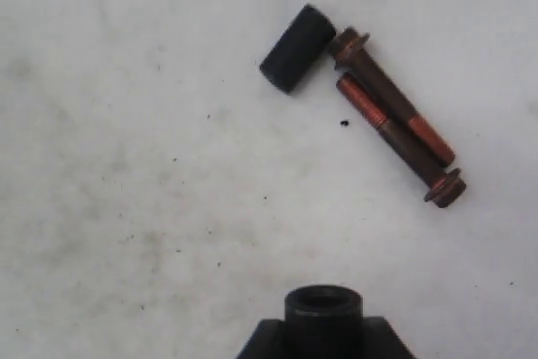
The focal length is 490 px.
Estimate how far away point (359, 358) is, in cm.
11.0
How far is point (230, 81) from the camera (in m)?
0.23
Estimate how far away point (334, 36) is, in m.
0.21
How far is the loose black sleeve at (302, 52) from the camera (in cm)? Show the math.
Actual size ≈ 1.8 cm
Opposite edges: (281, 36), (314, 61)
Size in pixels = √((314 - 281)² + (61 - 36)²) = 41 px
Distance from the camera = focal length × actual size / size in pixels = 490 × 1.8 / 41 = 21.5 cm
